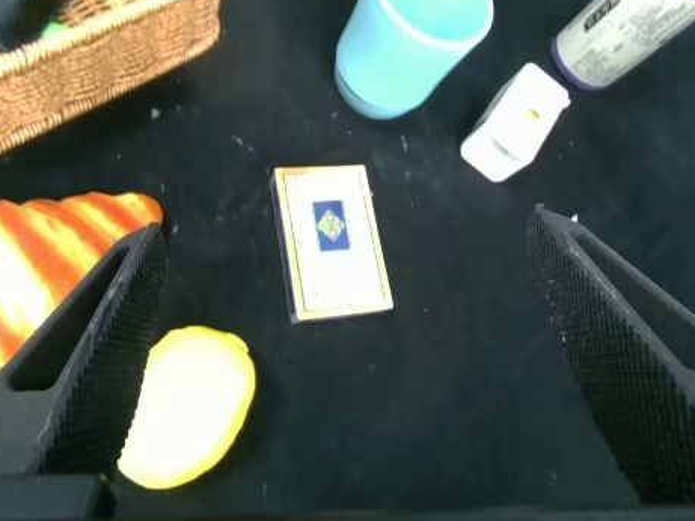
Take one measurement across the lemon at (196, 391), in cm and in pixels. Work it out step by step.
Actual span: about 7.2 cm
Edge pixels: (169, 487), (213, 331)
Span in the image = sqrt((213 - 169)^2 + (487 - 331)^2) = 162 px
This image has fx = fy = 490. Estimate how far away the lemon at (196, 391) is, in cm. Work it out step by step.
Distance = focal length * actual span / span in the image = 490 * 7.2 / 162 = 21.8 cm
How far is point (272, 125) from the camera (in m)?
0.34
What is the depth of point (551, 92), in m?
0.36
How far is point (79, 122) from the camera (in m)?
0.30
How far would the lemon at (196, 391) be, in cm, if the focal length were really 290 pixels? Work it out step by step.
Distance = focal length * actual span / span in the image = 290 * 7.2 / 162 = 12.9 cm
